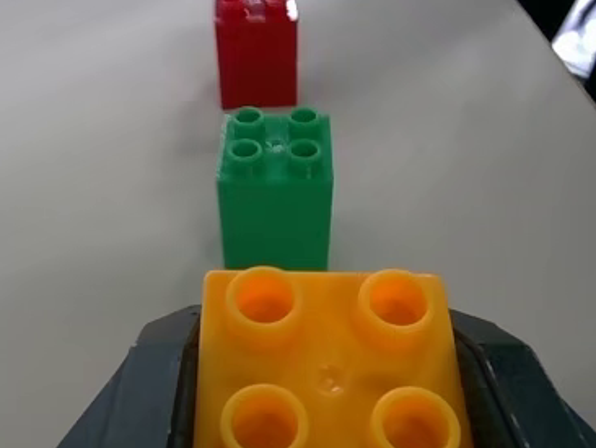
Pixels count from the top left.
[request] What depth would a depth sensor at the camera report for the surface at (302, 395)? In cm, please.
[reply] 7.8
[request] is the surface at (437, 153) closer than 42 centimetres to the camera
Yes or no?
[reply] Yes.
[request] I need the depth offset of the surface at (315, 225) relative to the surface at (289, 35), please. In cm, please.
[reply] -6.3
